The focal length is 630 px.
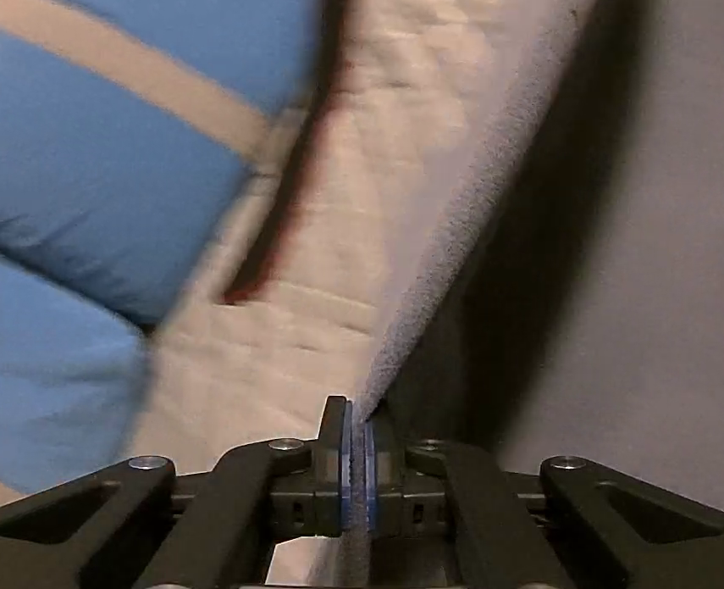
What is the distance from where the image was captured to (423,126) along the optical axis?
43.5 cm

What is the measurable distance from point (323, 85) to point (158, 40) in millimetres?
157

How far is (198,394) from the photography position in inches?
18.21

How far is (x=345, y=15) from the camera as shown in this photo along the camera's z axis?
536 mm

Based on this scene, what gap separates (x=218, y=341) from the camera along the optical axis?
0.482 meters

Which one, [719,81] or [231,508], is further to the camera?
[719,81]

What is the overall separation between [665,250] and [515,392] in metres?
0.088

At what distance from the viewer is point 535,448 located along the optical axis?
9.63 inches

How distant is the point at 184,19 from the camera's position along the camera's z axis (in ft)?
1.713

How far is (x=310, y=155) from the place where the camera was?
0.512 m

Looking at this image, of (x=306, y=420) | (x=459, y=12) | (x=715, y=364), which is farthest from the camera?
(x=459, y=12)

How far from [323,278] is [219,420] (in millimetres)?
124

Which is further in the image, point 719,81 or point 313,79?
point 313,79

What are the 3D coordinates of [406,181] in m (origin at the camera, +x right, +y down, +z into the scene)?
(0.030, -0.076, 0.422)

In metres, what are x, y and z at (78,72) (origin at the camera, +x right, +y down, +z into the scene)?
(-0.251, -0.194, 0.492)

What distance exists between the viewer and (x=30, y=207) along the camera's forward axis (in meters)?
0.484

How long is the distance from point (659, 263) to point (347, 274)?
0.742 feet

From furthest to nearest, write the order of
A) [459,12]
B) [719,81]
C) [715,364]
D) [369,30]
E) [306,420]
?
[369,30] > [459,12] > [306,420] > [719,81] > [715,364]

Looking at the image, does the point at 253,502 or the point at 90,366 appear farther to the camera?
the point at 90,366

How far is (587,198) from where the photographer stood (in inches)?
10.82

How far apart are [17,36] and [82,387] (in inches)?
12.72

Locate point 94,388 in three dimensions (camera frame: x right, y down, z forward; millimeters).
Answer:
(-227, 81, 498)

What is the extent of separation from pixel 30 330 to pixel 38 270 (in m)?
0.060
